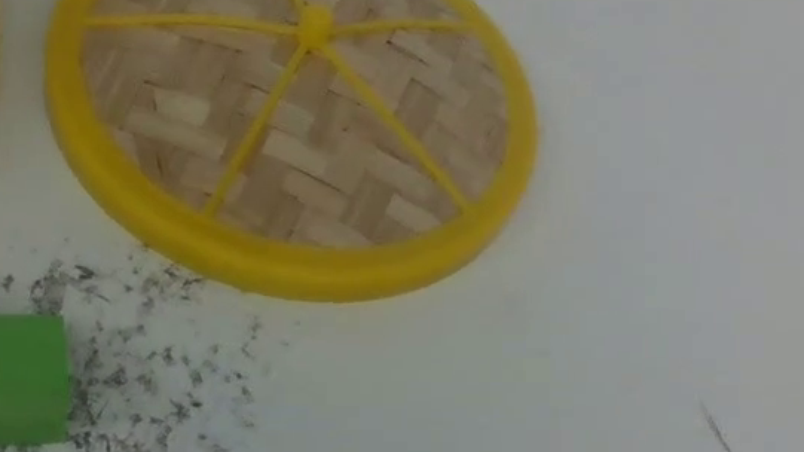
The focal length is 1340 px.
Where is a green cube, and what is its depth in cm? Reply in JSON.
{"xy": [12, 344], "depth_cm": 46.5}
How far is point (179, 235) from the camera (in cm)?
53.1
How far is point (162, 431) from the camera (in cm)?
49.8
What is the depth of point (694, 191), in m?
0.63
